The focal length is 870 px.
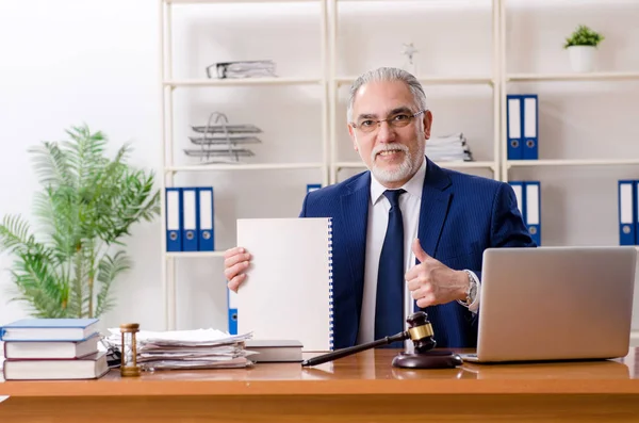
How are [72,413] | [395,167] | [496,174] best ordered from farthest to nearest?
1. [496,174]
2. [395,167]
3. [72,413]

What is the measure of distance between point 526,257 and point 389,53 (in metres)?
2.94

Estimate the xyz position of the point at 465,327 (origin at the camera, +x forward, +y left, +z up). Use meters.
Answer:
(2.46, -0.41, -0.33)

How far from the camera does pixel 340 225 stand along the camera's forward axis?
8.58ft

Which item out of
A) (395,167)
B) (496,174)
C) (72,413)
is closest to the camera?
(72,413)

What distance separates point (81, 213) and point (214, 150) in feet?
2.33

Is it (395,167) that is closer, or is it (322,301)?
(322,301)

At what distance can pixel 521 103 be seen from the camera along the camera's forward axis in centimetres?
418

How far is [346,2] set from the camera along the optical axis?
445cm

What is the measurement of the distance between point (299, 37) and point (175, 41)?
65cm

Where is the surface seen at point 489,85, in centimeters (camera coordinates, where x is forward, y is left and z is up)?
(447, -87, 65)

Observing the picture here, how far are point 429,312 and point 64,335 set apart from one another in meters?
1.17

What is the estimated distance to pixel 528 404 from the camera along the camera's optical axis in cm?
163

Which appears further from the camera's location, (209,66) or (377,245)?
(209,66)

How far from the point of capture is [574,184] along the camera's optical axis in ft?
14.7

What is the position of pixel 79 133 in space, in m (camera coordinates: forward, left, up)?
(4.50, 1.24, 0.40)

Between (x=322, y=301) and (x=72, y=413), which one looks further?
(x=322, y=301)

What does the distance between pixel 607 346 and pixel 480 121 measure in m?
2.80

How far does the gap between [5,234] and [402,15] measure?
231 cm

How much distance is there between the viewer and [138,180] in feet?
14.4

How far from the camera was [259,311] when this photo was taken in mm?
2172

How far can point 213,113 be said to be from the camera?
177 inches

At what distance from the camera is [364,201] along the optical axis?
263 cm
